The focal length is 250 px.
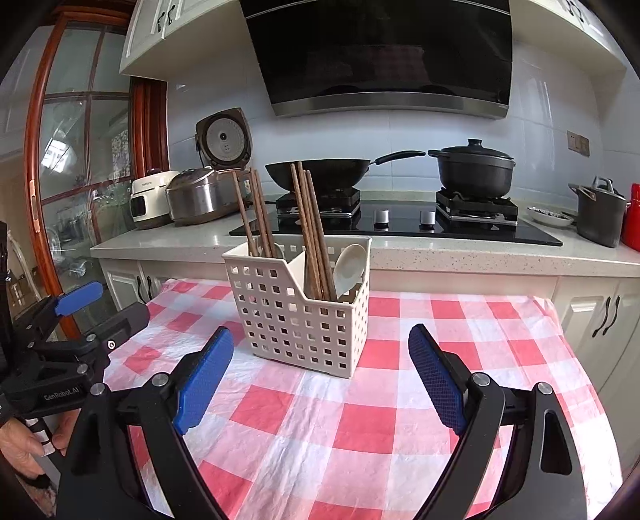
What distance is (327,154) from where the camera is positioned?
0.943 metres

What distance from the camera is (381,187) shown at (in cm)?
94.3

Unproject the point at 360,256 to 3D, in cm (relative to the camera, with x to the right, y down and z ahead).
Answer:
(4.4, -1.0, 27.9)

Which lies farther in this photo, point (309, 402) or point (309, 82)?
point (309, 82)

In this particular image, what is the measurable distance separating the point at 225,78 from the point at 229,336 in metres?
1.287

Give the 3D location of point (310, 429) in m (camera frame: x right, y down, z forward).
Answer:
(-0.011, 0.164, 0.208)

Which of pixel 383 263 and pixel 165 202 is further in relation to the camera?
pixel 165 202

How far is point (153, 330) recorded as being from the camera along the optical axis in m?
0.369

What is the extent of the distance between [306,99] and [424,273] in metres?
0.761

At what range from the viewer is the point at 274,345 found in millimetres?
291

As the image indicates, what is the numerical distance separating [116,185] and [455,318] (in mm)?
1730

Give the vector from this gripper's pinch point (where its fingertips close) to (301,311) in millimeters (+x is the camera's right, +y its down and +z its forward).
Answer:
(-22, 11, 120)

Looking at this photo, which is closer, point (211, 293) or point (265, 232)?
point (265, 232)

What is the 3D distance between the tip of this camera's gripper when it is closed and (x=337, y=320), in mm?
111

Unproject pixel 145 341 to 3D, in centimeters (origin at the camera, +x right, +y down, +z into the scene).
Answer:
(-30.8, 13.5, 33.6)

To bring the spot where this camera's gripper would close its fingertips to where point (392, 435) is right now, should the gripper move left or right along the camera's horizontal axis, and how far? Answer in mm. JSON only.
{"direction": "right", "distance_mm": 68}

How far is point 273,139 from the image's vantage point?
3.175ft

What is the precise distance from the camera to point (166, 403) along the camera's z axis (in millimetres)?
64

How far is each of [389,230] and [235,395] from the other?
1.333 feet

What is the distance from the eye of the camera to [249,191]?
36.21 inches

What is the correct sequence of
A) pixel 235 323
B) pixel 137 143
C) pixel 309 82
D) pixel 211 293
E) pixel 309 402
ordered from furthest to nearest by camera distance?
pixel 137 143 > pixel 309 82 > pixel 211 293 > pixel 235 323 > pixel 309 402

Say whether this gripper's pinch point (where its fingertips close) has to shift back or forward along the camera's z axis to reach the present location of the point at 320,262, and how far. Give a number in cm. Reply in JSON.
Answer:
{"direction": "forward", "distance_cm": 14.5}

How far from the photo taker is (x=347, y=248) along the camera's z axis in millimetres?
282

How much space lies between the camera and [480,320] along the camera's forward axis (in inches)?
13.30

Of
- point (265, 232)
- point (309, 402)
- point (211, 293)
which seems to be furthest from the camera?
point (211, 293)

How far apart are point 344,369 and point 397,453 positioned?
0.380 ft

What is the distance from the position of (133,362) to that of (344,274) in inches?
13.98
